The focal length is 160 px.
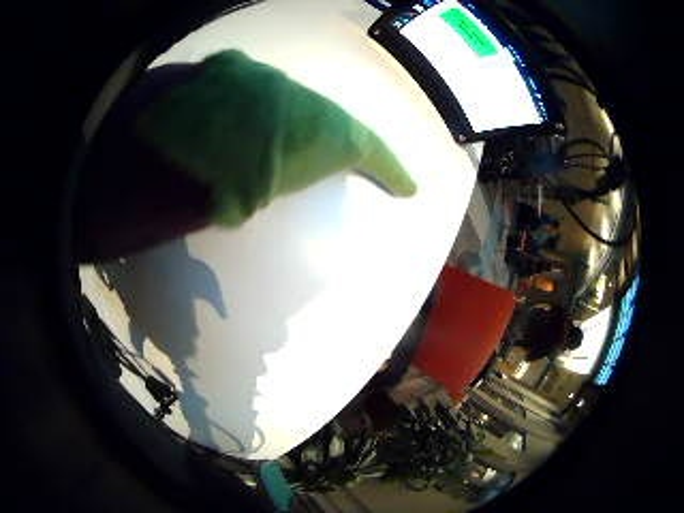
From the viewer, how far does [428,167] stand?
0.331 ft
